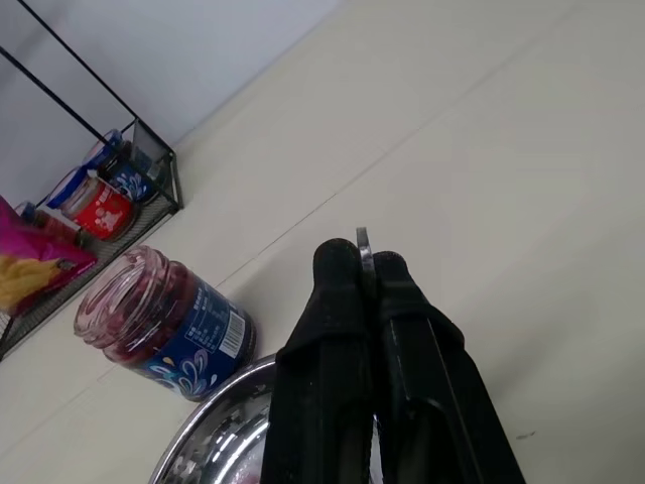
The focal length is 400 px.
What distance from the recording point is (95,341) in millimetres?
190

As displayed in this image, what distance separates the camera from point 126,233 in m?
0.483

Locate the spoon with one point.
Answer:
(362, 239)

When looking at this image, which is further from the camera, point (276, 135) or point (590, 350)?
point (276, 135)

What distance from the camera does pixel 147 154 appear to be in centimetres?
49.9

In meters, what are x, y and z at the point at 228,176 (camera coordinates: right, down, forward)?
(-0.098, -0.069, 0.428)

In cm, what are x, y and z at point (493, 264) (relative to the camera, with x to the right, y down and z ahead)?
(8.1, 1.1, 18.6)

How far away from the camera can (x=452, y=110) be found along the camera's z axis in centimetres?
28.4

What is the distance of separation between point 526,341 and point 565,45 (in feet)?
0.713

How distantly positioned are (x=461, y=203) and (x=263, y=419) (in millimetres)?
153

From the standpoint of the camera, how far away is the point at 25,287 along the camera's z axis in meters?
0.454

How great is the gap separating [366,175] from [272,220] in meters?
0.083

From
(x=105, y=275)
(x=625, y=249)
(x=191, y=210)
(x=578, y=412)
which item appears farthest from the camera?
(x=191, y=210)

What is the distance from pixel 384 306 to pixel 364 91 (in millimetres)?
343

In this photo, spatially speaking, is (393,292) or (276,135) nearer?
(393,292)

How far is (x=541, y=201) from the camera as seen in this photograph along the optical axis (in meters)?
0.194

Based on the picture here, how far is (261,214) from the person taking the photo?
1.101ft

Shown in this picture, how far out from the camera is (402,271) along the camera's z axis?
8.8 centimetres
